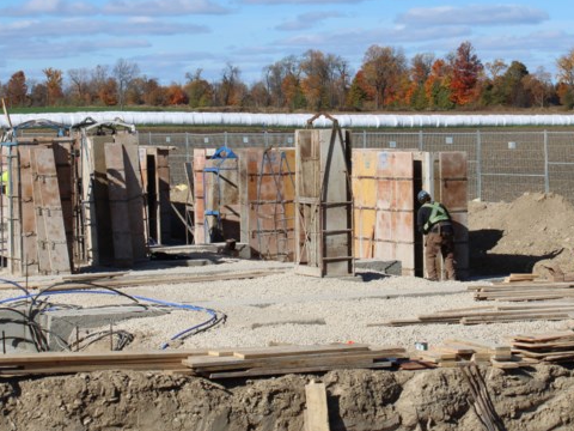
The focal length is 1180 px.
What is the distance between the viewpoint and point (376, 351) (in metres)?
12.3

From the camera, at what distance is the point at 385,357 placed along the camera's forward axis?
1227 centimetres

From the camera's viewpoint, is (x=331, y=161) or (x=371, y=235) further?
(x=371, y=235)

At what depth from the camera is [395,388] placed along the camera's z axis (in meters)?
12.1

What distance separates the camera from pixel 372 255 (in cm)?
2175

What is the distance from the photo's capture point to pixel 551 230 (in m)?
24.8

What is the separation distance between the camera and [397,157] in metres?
20.8

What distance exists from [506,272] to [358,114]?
151ft

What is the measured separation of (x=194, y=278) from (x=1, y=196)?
25.2 ft

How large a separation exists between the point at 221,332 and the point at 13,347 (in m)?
3.08

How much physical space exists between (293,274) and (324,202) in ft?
4.95

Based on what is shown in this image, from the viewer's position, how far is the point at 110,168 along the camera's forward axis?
2038cm

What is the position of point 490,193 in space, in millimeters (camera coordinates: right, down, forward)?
(6761, -734, 38992)

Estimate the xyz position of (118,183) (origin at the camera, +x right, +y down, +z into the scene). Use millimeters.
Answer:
(-2916, -550, 20489)

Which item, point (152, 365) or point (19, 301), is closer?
point (152, 365)

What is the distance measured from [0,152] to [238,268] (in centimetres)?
548

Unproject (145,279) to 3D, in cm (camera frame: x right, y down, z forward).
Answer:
(-224, 101, 1866)

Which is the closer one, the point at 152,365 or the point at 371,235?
the point at 152,365

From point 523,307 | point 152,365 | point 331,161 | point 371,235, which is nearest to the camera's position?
point 152,365

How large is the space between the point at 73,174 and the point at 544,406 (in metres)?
9.76

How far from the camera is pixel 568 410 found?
12.7 m

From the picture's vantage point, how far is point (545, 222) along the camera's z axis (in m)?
25.1

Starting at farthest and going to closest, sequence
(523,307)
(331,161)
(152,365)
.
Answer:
(331,161), (523,307), (152,365)
